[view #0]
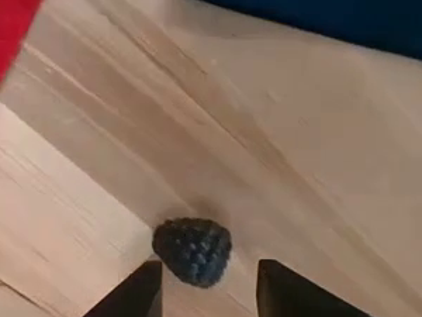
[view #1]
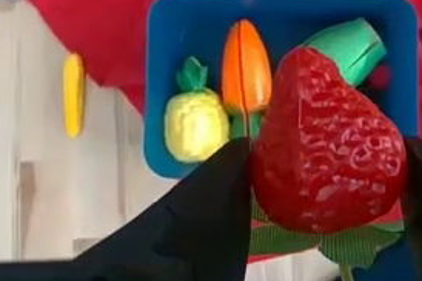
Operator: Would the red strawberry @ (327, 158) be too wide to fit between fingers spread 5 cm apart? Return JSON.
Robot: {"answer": false}
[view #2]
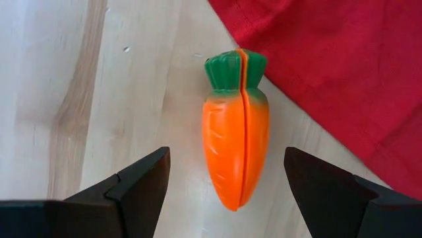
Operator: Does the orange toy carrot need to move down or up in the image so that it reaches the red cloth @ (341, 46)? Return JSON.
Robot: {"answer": "up"}
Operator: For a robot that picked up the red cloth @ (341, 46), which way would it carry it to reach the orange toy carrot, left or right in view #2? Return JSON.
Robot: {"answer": "left"}
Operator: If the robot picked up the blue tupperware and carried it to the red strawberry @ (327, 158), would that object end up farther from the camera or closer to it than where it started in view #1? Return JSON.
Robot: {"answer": "closer"}
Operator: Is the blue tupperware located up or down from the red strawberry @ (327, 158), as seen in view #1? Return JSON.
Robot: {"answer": "up"}
